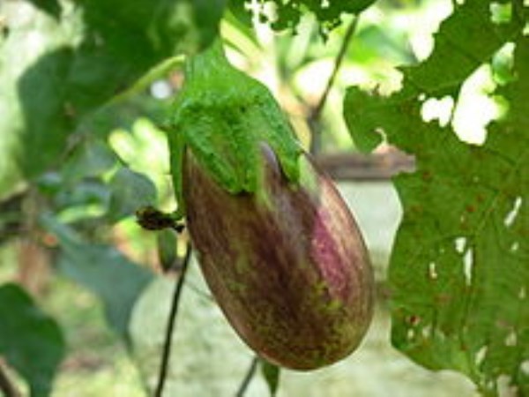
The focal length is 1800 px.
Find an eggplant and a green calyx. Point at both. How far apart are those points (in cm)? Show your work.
Eggplant: pixel (282, 260), depth: about 76.2 cm
Green calyx: pixel (228, 125), depth: about 76.4 cm
Gap in the image plane: about 6.2 cm
Depth gap = 76.4 - 76.2 = 0.2 cm
Straight-line distance = sqrt(gap in the image plane^2 + depth gap^2) = sqrt(6.2^2 + 0.2^2) = 6.2 cm
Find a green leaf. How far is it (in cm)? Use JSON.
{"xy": [100, 273], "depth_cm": 134.1}
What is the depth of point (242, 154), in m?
0.76
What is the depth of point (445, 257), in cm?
90.1
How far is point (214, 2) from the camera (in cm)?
66.1
